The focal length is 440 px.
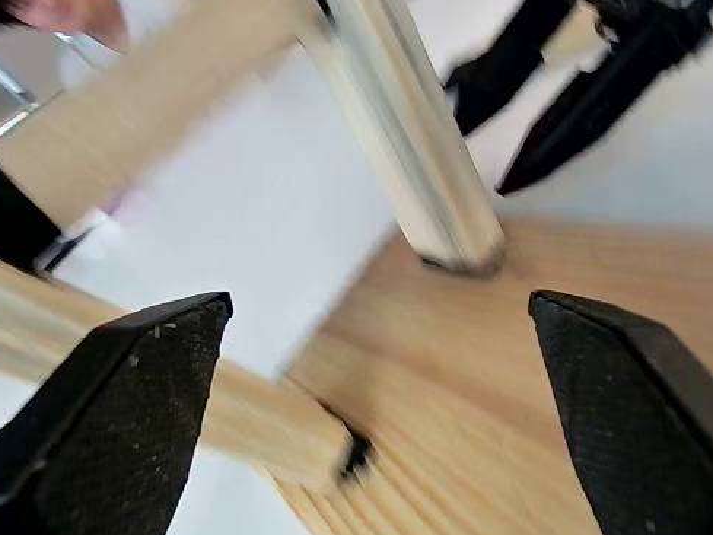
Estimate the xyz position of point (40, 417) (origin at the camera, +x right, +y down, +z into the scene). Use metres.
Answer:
(-0.039, 0.018, 0.055)

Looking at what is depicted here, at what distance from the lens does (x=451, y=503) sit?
121 millimetres

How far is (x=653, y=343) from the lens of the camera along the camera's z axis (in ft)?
0.208

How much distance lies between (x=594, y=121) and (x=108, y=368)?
17.0 centimetres

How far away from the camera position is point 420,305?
177mm

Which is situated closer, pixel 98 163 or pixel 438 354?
pixel 98 163

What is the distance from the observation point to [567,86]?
0.543ft

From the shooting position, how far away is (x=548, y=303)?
3.44 inches

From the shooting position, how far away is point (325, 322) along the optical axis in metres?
0.202

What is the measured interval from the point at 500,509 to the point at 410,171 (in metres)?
0.107

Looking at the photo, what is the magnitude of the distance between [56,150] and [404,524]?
133mm

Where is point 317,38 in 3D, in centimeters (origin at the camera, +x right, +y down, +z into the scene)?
(-1.2, -7.0, 13.6)

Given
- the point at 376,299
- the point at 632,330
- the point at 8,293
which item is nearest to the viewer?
the point at 632,330

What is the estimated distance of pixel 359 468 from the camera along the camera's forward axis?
144mm

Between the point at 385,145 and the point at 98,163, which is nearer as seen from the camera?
the point at 98,163

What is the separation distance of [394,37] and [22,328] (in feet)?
0.403

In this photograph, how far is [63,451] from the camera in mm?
52

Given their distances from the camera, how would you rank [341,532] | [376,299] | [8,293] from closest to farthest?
[8,293]
[341,532]
[376,299]

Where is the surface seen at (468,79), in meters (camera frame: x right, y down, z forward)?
(0.054, -0.091, 0.213)

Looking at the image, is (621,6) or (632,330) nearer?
(632,330)

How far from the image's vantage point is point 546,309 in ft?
0.292

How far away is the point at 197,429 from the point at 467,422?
0.082 meters
